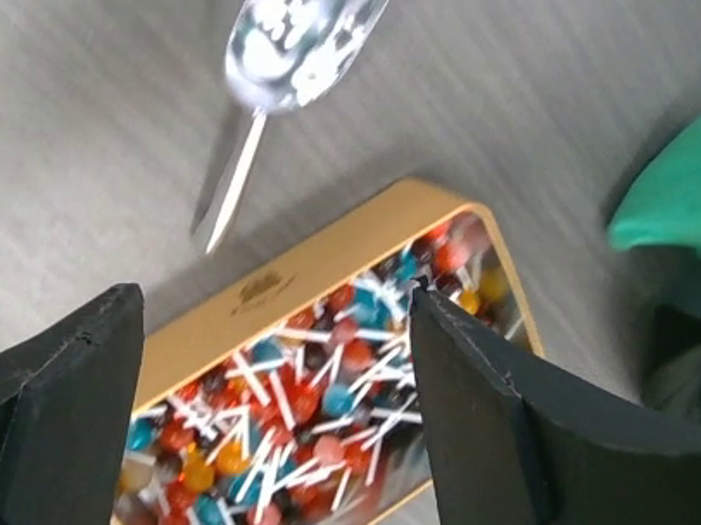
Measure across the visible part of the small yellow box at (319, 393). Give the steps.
Physical size ~ 13.0 cm
Endpoints: (242, 280), (396, 507)
Apparent size = sqrt((396 - 242)**2 + (507 - 280)**2) = 274 px
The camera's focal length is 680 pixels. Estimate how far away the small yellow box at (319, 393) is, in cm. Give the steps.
Depth = focal length * physical size / apparent size = 680 * 13.0 / 274 = 32.3 cm
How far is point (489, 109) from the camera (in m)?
0.322
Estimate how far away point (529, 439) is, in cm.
8.1
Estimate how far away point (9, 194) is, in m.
0.261
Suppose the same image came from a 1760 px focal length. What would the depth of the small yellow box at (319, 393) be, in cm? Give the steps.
Depth = focal length * physical size / apparent size = 1760 * 13.0 / 274 = 83.5 cm
